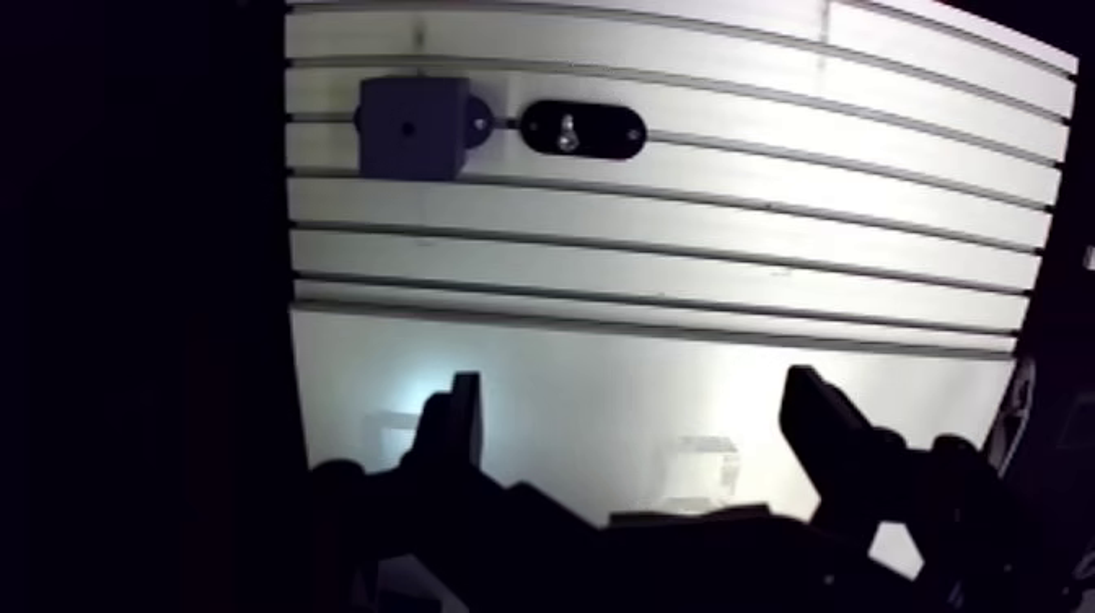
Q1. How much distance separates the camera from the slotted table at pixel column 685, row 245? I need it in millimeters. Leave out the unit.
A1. 542

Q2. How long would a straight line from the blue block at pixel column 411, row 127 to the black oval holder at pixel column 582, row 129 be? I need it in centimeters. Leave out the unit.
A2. 14

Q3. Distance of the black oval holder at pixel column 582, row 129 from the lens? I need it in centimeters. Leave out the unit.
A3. 50

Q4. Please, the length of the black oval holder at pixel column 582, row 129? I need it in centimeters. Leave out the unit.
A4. 11

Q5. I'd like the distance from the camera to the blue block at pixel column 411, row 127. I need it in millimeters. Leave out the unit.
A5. 445

